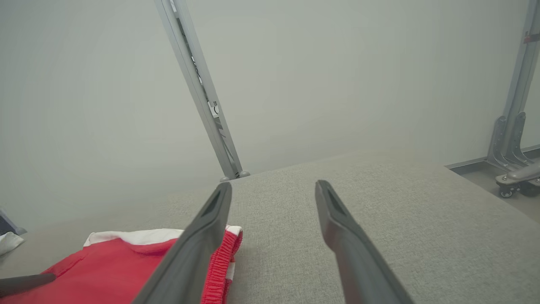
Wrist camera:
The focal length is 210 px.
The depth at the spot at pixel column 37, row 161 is 69 cm.
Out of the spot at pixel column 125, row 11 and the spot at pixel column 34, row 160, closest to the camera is the spot at pixel column 125, row 11.
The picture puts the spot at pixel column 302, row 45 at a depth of 58 cm.
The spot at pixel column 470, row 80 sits 62 cm from the camera.
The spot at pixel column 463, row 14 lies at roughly 54 cm from the camera.
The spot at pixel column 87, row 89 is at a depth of 60 cm.
